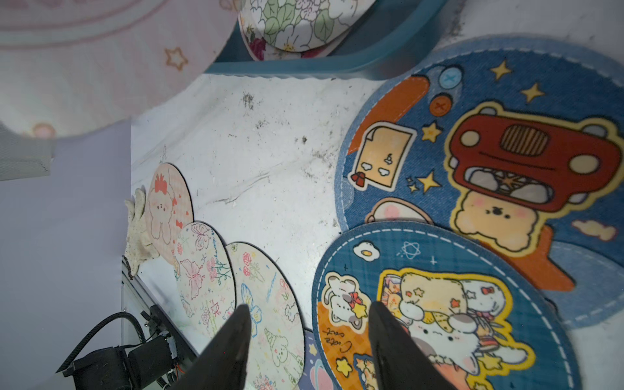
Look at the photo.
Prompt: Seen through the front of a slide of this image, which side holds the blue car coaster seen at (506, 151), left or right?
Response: right

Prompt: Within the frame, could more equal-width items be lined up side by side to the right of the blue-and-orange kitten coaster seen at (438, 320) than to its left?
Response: no

